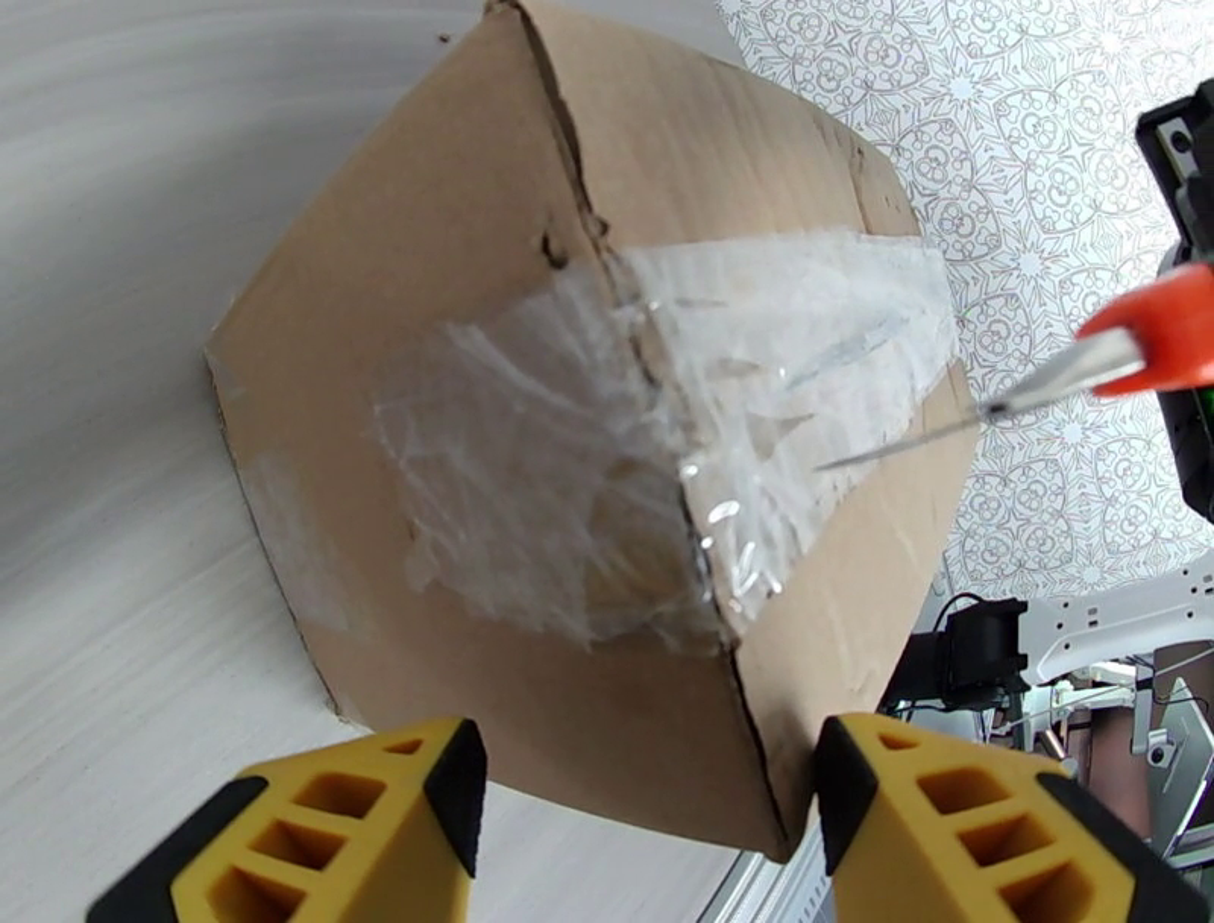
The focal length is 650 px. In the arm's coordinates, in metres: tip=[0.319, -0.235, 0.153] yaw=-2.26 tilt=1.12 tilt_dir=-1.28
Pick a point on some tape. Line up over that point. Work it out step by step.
Tape: pixel (729, 441)
Going straight down, the gripper lands at: (651, 754)
Error right in the picture ≈ -0.009 m (measured in the arm's xy plane; from this camera angle, the point appears right of the landing spot)
Error up in the picture ≈ 0.043 m
Picture right, in the arm's axes = (cos(yaw), sin(yaw)) = (cos(-2.26), sin(-2.26)) = (-0.636, -0.772)
Picture up, in the arm's axes = (-sin(yaw), cos(yaw)) = (0.772, -0.636)
Move = error right · picture right + error up · picture up = -0.009 · (-0.636, -0.772) + 0.043 · (0.772, -0.636) = (0.039, -0.020) m
Goal = tip + move = (0.319, -0.235) + (0.039, -0.020) = (0.358, -0.255) m
Distance to move = √(0.039² + (-0.020)²) = 0.044 m
Lined up already (within 0.02 m)? 0.044 ≥ 0.02, so no
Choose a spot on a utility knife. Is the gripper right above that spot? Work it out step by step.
Utility knife: pixel (1131, 346)
Going straight down, the gripper lands at: (651, 754)
Error right in the picture ≈ -0.008 m (measured in the arm's xy plane; from this camera angle, the point appears right of the landing spot)
Error up in the picture ≈ 0.041 m
Picture right, in the arm's axes = (cos(yaw), sin(yaw)) = (cos(-2.26), sin(-2.26)) = (-0.636, -0.772)
Picture up, in the arm's axes = (-sin(yaw), cos(yaw)) = (0.772, -0.636)
Move = error right · picture right + error up · picture up = -0.008 · (-0.636, -0.772) + 0.041 · (0.772, -0.636) = (0.037, -0.020) m
Goal = tip + move = (0.319, -0.235) + (0.037, -0.020) = (0.356, -0.255) m
Distance to move = √(0.037² + (-0.020)²) = 0.042 m
Lined up (within 0.02 m)? 0.042 ≥ 0.02, so no
